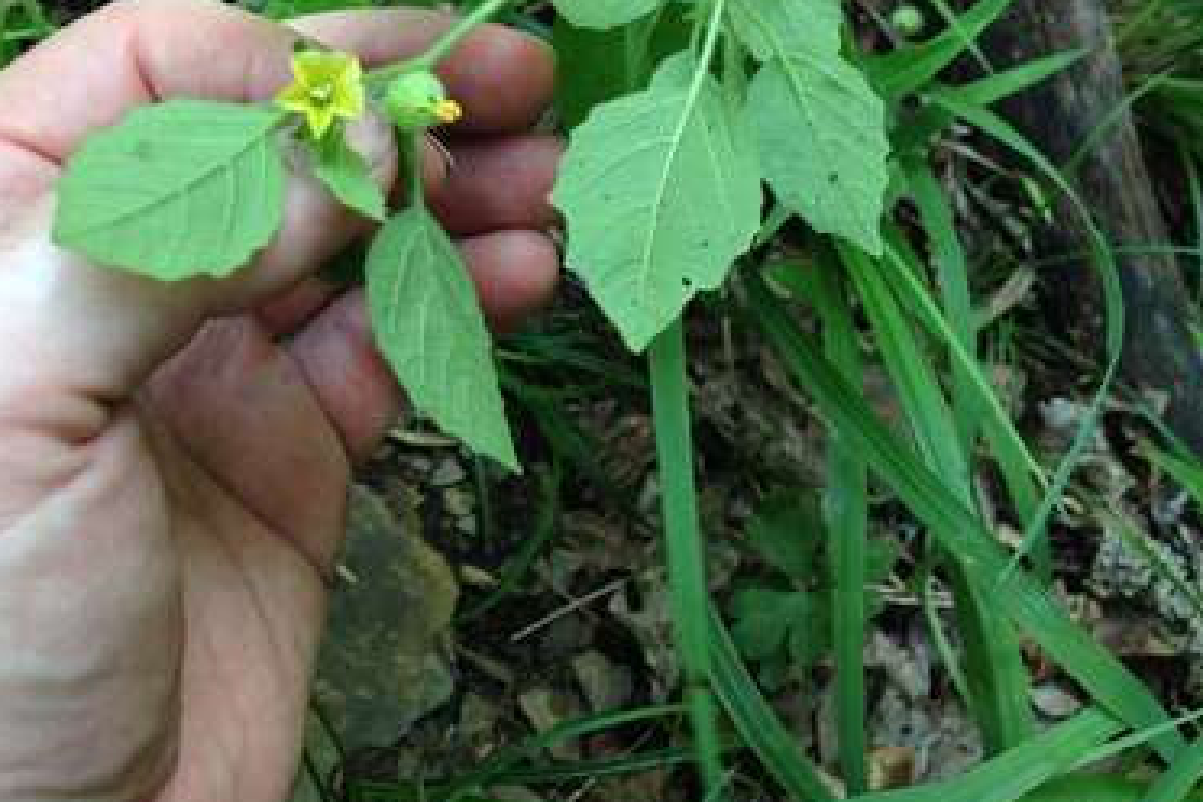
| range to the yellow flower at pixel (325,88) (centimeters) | 39.8 |
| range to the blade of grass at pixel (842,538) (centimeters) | 57.0 |
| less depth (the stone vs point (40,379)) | point (40,379) |
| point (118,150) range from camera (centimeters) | 38.1 |
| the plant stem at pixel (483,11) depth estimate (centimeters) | 40.2 |
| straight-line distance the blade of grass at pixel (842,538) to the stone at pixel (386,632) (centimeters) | 12.9 |
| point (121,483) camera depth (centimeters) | 45.6 |
